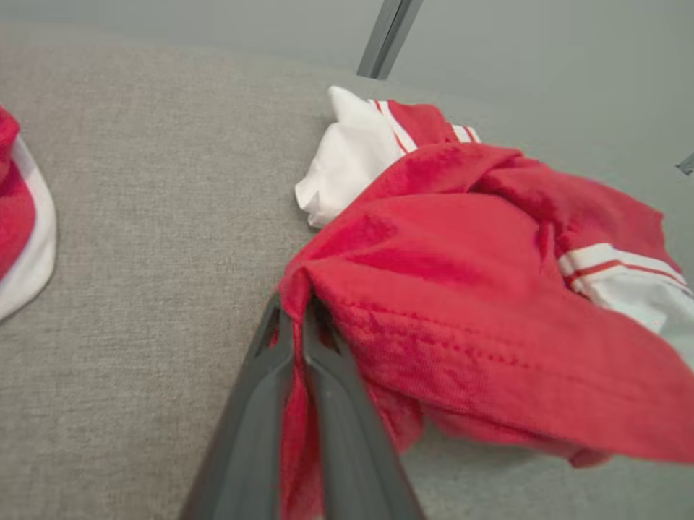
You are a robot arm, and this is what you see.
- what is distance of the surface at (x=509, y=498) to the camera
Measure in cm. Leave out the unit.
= 14.1
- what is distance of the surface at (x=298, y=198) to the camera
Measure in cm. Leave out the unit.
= 18.1
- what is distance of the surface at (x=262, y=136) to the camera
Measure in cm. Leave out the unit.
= 22.2
